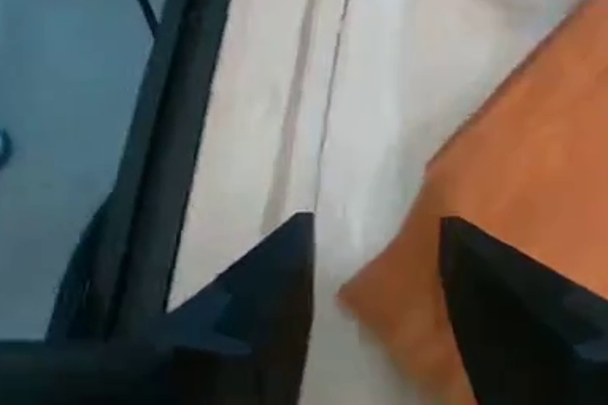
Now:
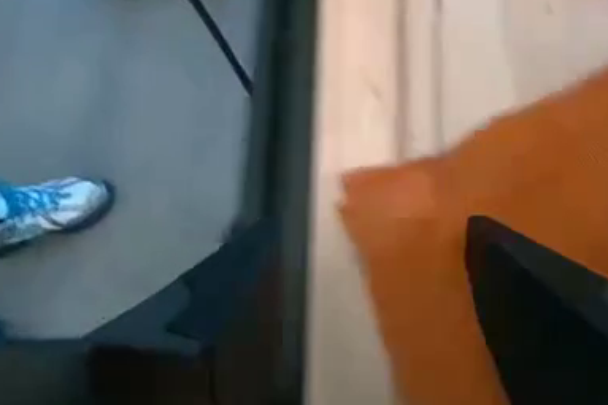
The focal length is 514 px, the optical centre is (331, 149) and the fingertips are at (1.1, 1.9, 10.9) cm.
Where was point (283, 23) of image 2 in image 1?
[193, 3]
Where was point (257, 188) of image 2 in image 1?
[138, 170]
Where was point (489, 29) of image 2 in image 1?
[387, 49]
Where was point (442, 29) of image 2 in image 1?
[343, 40]
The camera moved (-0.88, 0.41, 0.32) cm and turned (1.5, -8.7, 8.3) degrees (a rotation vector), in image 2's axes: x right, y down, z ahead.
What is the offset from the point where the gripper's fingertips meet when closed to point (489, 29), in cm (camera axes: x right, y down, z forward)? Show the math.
Match in image 1: (387, 49)
Lens distortion: small
Without the rotation = (387, 49) rotated by (-1.5, 8.7, -8.3) degrees = (453, 48)
Parallax in x = 453 - 489 = -36 px
Pixels from centre = 453 - 331 = 122 px
Depth = (focal length * move right - pixels from centre * move ahead) / parallax = (514 * (-0.88) - 122 * 0.32) / (-36) = (-452.32 - 39.04) / (-36) = -491.36 / (-36) = 13.6 cm
Right of the camera = (x - centre x) * depth / focal length = (489 - 331) * 13.6 / 514 = 4.2 cm
Down from the camera = (y - centre y) * depth / focal length = (29 - 149) * 13.6 / 514 = -3.2 cm
Offset = (right, down, depth) - fingertips = (4.2, -3.2, 13.6) - (1.1, 1.9, 10.9) = (3.1, -5.1, 2.7) cm
Would the fingertips close on that exact spot? no
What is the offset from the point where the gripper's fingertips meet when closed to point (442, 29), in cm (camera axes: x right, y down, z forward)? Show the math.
Match in image 1: (343, 40)
Lens distortion: small
Without the rotation = (343, 40) rotated by (-1.5, 8.7, -8.3) degrees = (406, 46)
Parallax in x = 406 - 442 = -36 px
Pixels from centre = 406 - 331 = 75 px
Depth = (focal length * move right - pixels from centre * move ahead) / parallax = (514 * (-0.88) - 75 * 0.32) / (-36) = (-452.32 - 24) / (-36) = -476.32 / (-36) = 13.2 cm
Right of the camera = (x - centre x) * depth / focal length = (442 - 331) * 13.2 / 514 = 2.9 cm
Down from the camera = (y - centre y) * depth / focal length = (29 - 149) * 13.2 / 514 = -3.1 cm
Offset = (right, down, depth) - fingertips = (2.9, -3.1, 13.2) - (1.1, 1.9, 10.9) = (1.8, -5.0, 2.3) cm
Would the fingertips close on that exact spot? no
